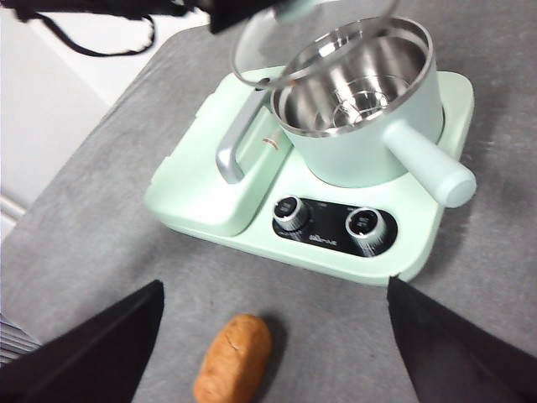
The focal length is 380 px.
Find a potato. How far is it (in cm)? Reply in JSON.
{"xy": [233, 370], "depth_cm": 34.2}
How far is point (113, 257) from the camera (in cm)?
59.0
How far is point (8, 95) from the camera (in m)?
1.242
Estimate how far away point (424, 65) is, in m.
0.315
